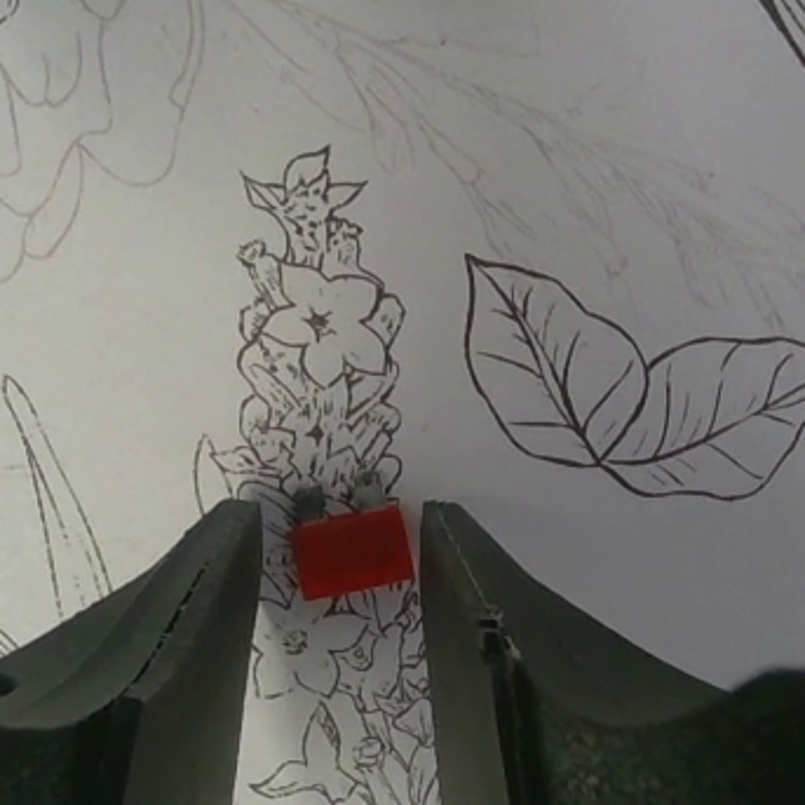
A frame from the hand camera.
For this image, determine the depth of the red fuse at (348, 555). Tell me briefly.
Somewhere near 15.1 cm.

